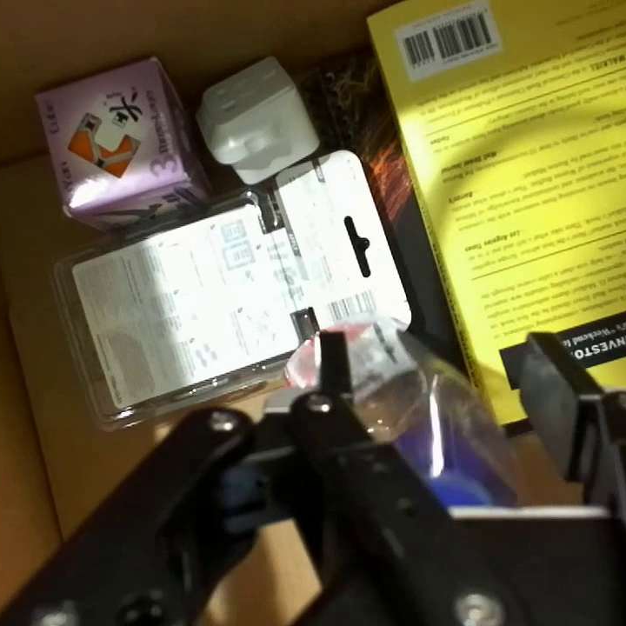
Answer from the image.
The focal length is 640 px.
To pick up the blister pack, how wide is it across? 9.2 centimetres.
From end to end, how long is the blister pack? 17.6 centimetres.
Depth to the blister pack, please. 33.3 centimetres.
How far off is the purple carton located at (123, 144) from the yellow book located at (582, 209)? 21.6 centimetres.
